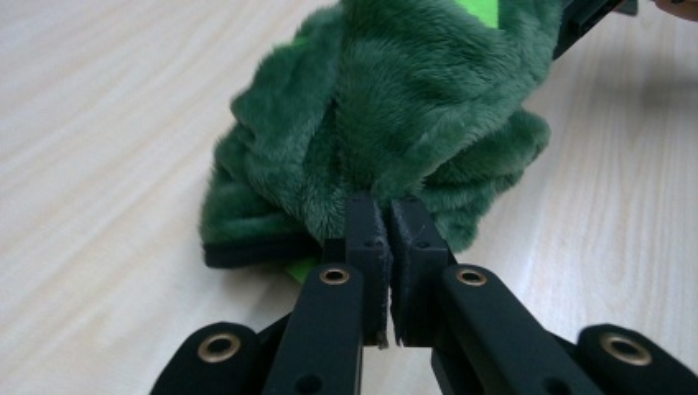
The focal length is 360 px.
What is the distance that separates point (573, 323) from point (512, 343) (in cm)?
12.3

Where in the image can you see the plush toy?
(395, 116)

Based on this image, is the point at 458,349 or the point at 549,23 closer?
the point at 458,349

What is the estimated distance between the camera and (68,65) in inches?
9.18

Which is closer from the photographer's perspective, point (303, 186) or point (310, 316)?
point (310, 316)

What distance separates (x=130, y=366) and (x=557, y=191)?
0.21 meters

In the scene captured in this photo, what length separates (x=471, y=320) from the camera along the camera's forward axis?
0.200ft

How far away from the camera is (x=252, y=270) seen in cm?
15.8

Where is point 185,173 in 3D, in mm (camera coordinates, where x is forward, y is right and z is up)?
(186, -85, 12)

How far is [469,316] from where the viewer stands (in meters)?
0.06

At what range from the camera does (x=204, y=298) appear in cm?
15.0

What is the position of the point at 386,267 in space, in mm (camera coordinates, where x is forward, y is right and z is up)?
(80, 9, -16)

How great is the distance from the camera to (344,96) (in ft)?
0.42

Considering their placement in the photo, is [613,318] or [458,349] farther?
[613,318]

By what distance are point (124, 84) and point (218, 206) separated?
0.14 meters

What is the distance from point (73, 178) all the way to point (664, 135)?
34.1 centimetres

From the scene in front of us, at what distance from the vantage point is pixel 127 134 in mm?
201

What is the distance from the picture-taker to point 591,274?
16.4 centimetres
